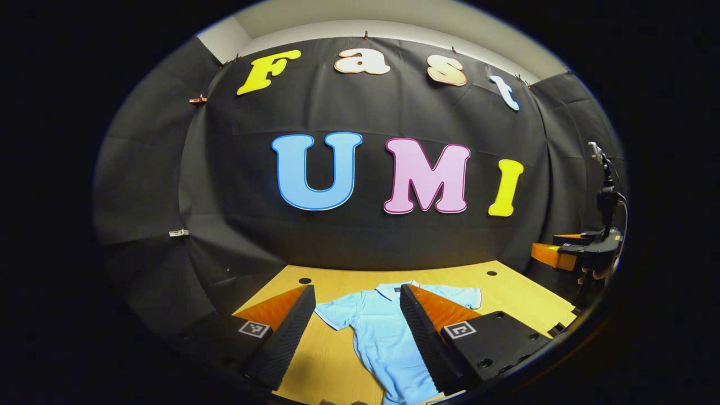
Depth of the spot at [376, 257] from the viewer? roughly 0.730 m
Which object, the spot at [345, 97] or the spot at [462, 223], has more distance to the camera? the spot at [462, 223]
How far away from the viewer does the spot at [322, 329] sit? roughly 0.371 m
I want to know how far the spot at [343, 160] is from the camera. roughly 0.612 m
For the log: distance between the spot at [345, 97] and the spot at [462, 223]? roughly 0.759 m
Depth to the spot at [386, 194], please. roughly 0.648 m
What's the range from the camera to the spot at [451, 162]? roughly 0.618 m
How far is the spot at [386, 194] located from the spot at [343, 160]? roughly 0.209 m
